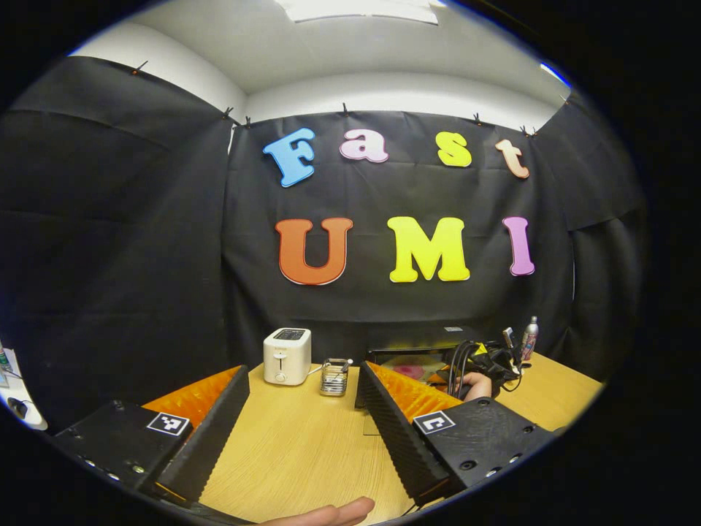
Find the distance between the surface at x=139, y=122 and the camera.
a: 80.6 cm b: 157.7 cm c: 41.2 cm
c

is the surface at x=303, y=101 behind the surface at x=318, y=253 depth-wise
a: Yes b: No
a

Please compute the straight-line distance between the surface at x=268, y=183 and the surface at x=225, y=128.
a: 4.9 cm b: 42.9 cm c: 20.8 cm d: 10.1 cm
b

need distance the surface at x=303, y=101 to the surface at x=179, y=280
a: 134.1 cm b: 632.6 cm c: 61.7 cm d: 291.3 cm
a

